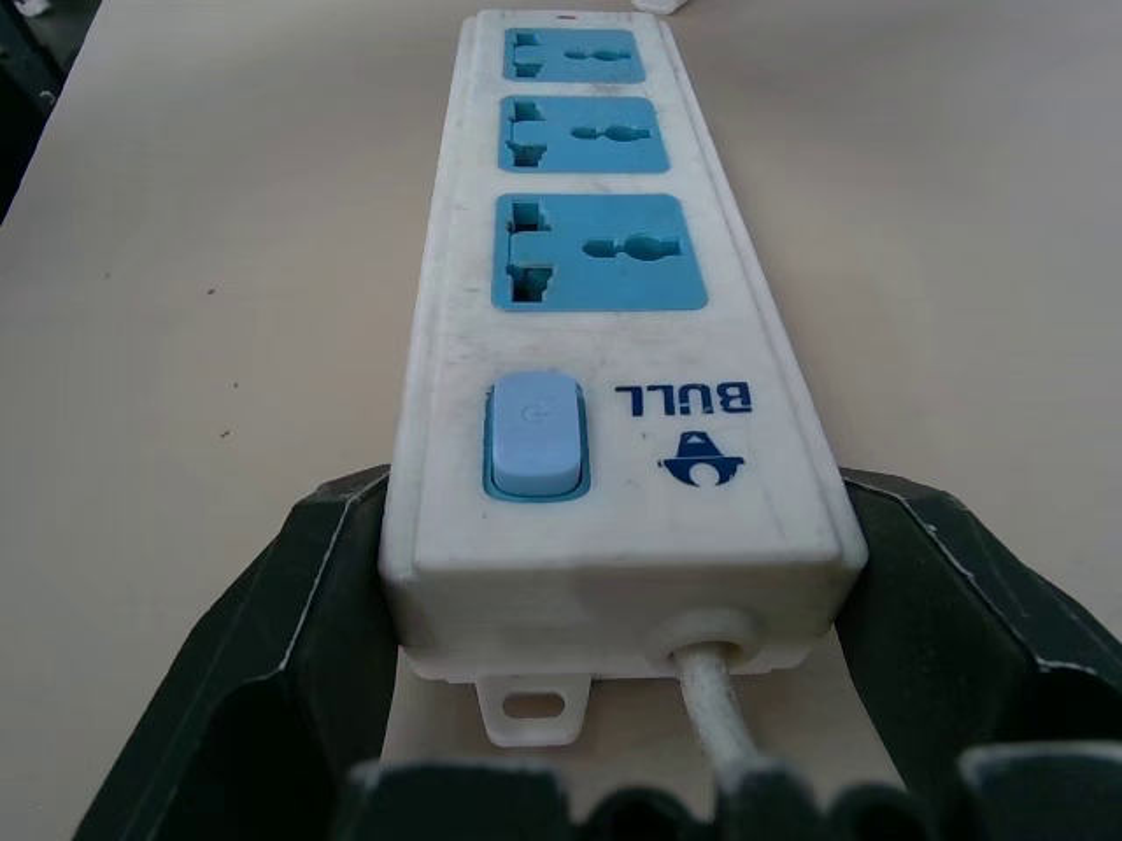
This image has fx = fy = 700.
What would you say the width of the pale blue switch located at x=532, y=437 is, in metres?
0.010 m.

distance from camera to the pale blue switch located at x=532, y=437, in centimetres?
8.0 cm.

